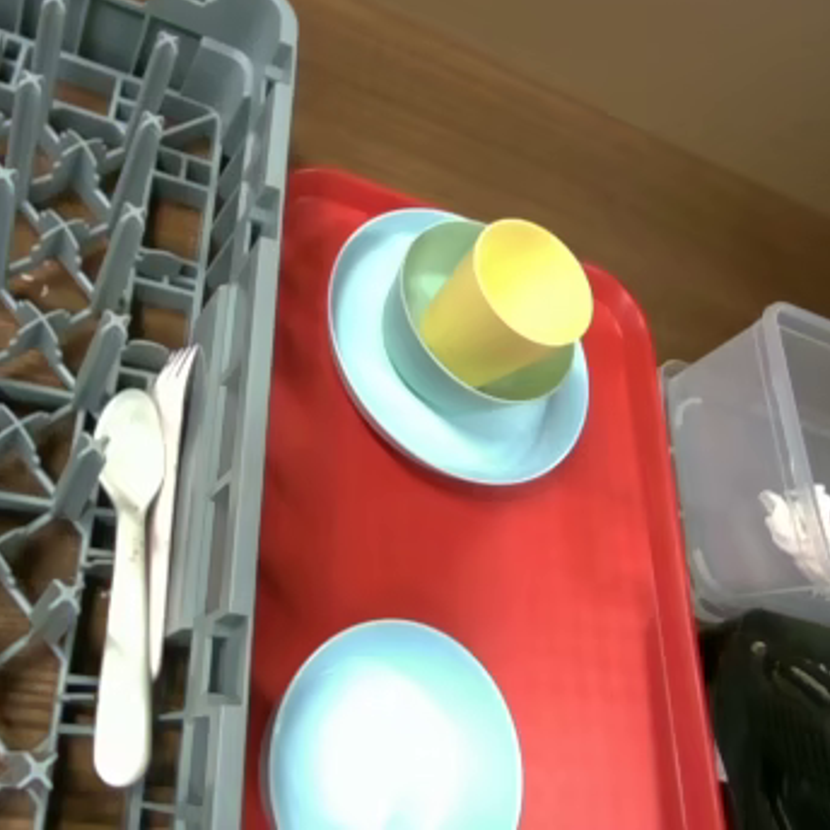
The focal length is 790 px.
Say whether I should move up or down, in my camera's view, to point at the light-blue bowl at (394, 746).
down
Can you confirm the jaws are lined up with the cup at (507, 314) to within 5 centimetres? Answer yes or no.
no
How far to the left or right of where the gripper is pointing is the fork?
7.7 centimetres to the left
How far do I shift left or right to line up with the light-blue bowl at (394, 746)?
2.6 centimetres to the right
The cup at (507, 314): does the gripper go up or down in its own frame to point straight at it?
down
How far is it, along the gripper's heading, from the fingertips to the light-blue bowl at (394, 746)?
18.3 centimetres
